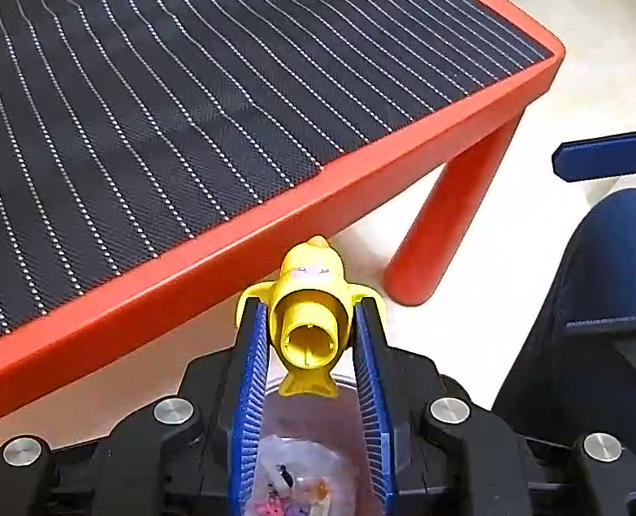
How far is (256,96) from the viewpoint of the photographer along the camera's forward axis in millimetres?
297

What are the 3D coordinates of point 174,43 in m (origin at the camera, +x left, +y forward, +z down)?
(0.101, 0.315, -0.148)

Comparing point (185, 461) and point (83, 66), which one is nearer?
point (185, 461)

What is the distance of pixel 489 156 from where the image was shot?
20.71 inches

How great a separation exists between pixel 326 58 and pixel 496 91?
130mm

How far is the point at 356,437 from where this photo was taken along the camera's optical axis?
58.0 centimetres

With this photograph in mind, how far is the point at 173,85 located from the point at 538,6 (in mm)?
1648

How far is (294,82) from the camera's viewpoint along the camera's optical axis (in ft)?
1.019

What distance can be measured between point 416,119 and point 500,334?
1.869ft

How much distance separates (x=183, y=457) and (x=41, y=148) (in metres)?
0.240

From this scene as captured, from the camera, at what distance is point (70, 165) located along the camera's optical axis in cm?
24.7

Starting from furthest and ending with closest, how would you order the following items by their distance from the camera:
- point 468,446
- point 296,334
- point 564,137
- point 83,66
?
point 564,137, point 83,66, point 296,334, point 468,446

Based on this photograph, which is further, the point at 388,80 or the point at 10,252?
the point at 388,80

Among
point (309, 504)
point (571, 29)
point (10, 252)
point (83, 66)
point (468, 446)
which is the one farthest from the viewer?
point (571, 29)

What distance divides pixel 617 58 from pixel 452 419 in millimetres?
1791

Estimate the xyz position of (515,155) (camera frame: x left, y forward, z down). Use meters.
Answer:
(-0.431, 1.013, -0.215)

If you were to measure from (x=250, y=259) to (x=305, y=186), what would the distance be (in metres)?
0.049

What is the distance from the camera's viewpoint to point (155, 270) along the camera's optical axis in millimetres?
224

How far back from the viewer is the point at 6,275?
0.676 feet

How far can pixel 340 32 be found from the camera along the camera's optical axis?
1.151 ft

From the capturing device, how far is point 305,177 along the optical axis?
0.266 meters

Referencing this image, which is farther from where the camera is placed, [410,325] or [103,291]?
[410,325]

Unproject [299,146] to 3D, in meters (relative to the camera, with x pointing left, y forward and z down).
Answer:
(0.010, 0.276, -0.063)
